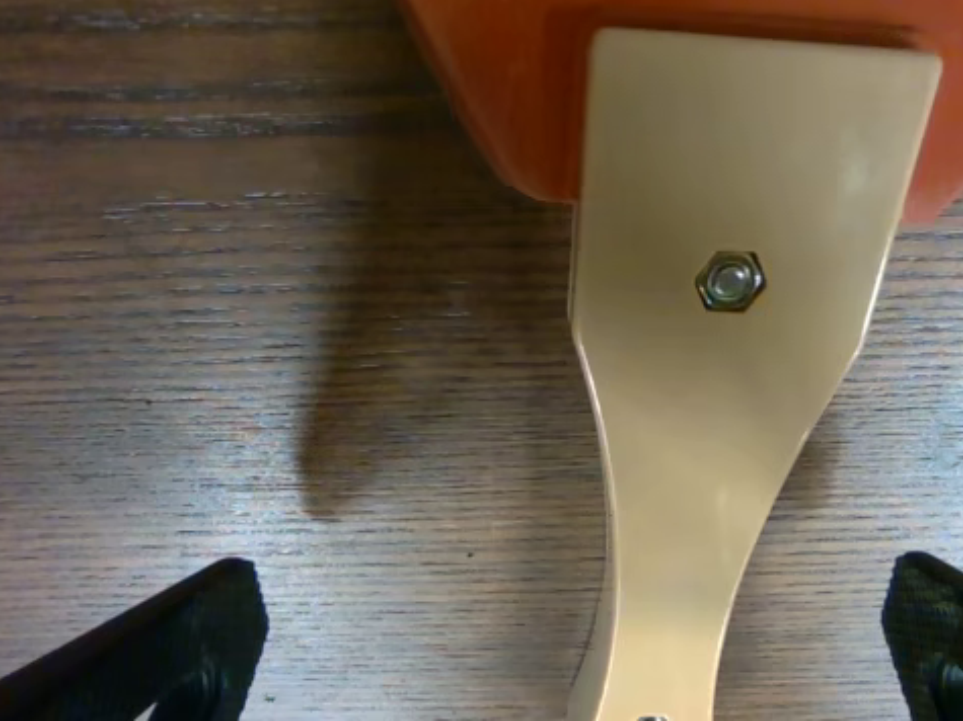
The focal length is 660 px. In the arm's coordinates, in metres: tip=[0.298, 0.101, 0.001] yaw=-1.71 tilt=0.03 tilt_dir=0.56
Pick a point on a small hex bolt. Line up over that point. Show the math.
Small hex bolt: at (728, 282)
Spot straight below the gripper: (575, 528)
Error right in the image: about 0.016 m
Error up in the image: about 0.049 m
Image right, in the arm's axes = (cos(yaw), sin(yaw)) = (cos(-1.71), sin(-1.71)) = (-0.139, -0.990)
Image up, in the arm's axes = (-sin(yaw), cos(yaw)) = (0.990, -0.139)
Move = error right * image right + error up * image up = 0.016 * (-0.139, -0.990) + 0.049 * (0.990, -0.139) = (0.046, -0.023) m
Goal = tip + move = (0.298, 0.101) + (0.046, -0.023) = (0.344, 0.078) m
Length of the move = sqrt(0.046^2 + (-0.023)^2) = 0.051 m
Already lined up (within 0.02 m)? 0.051 >= 0.02, so no
